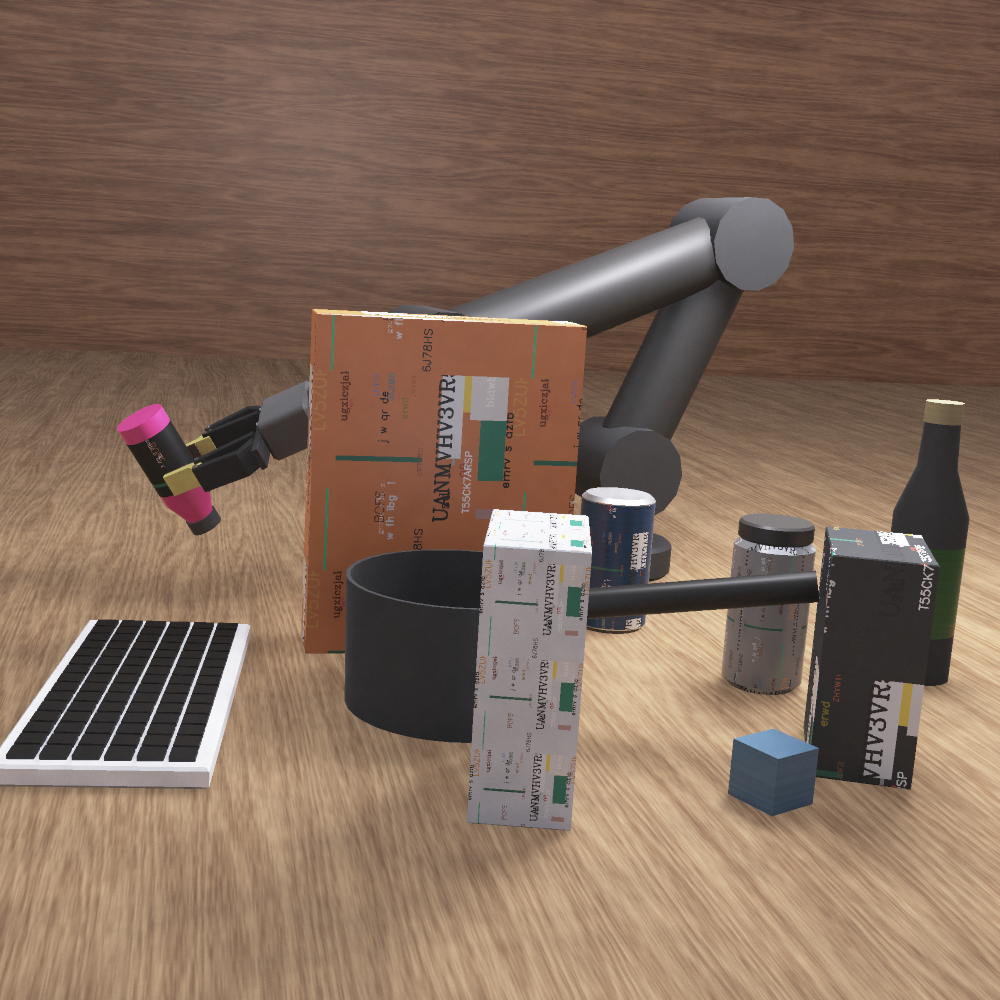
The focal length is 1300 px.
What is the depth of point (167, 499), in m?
1.197
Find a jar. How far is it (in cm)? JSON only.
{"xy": [768, 631], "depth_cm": 100.3}
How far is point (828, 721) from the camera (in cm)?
85.2
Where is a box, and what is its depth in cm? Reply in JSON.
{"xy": [429, 439], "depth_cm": 103.5}
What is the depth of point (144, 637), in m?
1.011
